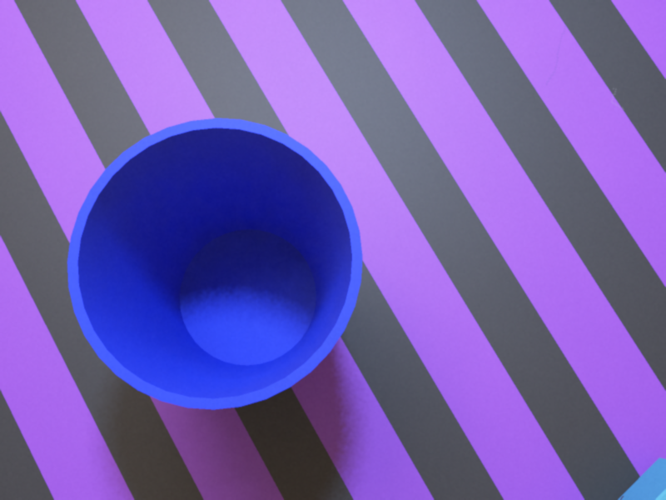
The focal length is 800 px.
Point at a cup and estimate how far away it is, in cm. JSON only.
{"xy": [215, 263], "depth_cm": 31.9}
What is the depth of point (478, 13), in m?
0.34
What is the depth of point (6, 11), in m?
0.34
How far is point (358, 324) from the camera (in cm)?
31.9
